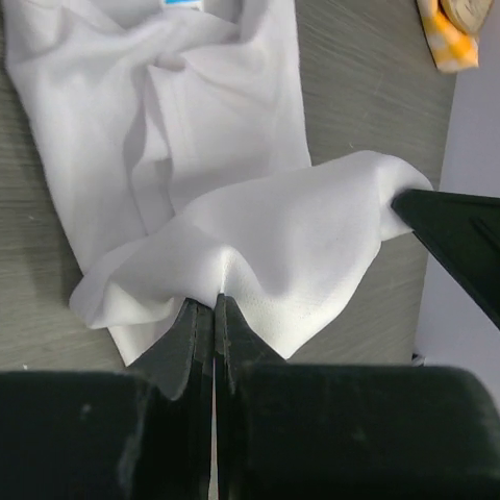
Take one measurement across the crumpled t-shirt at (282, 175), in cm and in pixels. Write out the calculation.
Actual size: about 18.9 cm
Opposite edges: (46, 182), (420, 172)
Size in pixels = sqrt((420 - 46)^2 + (182 - 172)^2) = 374 px
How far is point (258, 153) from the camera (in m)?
0.273
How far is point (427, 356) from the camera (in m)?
0.665
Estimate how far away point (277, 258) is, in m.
0.169
